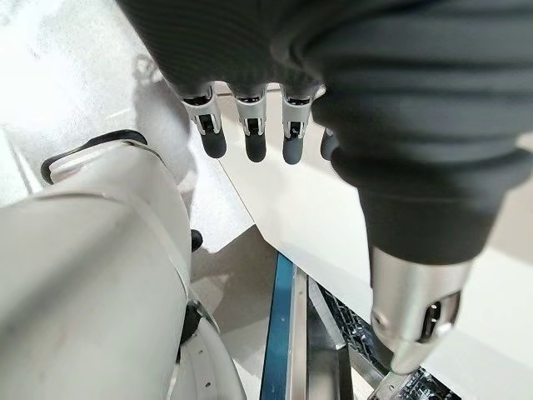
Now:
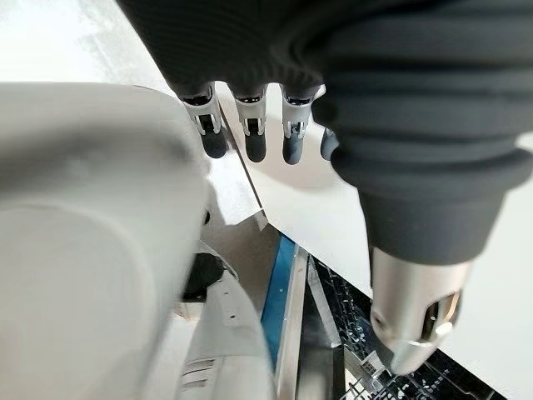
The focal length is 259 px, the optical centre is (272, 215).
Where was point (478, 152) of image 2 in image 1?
on the gripper
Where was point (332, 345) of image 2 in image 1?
[337, 347]
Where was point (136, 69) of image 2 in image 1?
[101, 99]
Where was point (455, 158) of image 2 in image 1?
on the gripper
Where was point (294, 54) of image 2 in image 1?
on the gripper
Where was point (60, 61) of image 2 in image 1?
[16, 103]
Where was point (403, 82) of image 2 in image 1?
on the gripper
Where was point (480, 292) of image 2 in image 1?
[487, 359]
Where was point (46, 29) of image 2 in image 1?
out of view
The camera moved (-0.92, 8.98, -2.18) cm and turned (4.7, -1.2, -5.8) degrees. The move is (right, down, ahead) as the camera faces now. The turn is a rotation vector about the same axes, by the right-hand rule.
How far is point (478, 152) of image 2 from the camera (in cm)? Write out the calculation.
Match in image 1: it moves with the camera, so can't triangulate
Depth by eye ≈ 5.0 cm
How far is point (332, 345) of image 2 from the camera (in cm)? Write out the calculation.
Match in image 1: (337, 347)
Lens distortion: small
Corrected for the turn = (337, 347) rotated by (-4.7, 1.2, 5.8) degrees = (331, 382)
Disparity in y = 382 - 345 = 37 px
Pixels from centre = 382 - 215 = 167 px
Depth = (focal length · move down - pixels from centre · move ahead) / disparity = (259 · 8.98 - 167 · (-2.18)) / 37 = (2325.82 - (-364.06)) / 37 = 2689.88 / 37 = 72.7 cm
